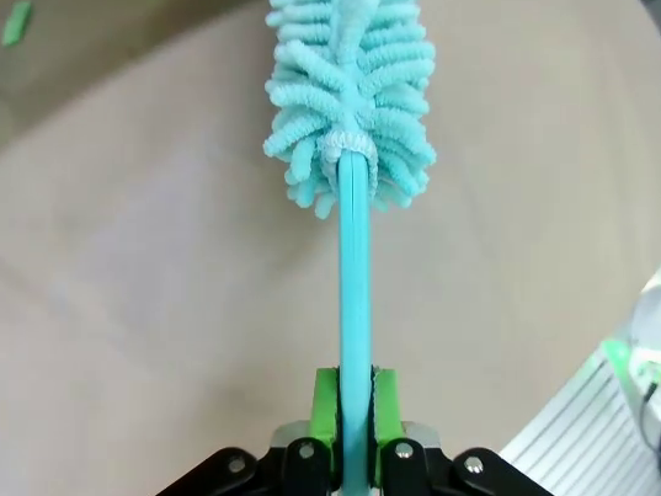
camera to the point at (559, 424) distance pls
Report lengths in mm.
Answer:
501 mm
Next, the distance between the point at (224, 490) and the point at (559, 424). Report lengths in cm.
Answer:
55.2 cm
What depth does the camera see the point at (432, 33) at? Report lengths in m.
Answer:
0.351 m
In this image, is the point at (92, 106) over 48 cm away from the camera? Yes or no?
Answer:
no
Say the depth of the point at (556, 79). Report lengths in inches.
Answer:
15.1 in
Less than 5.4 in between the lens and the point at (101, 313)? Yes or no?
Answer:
no
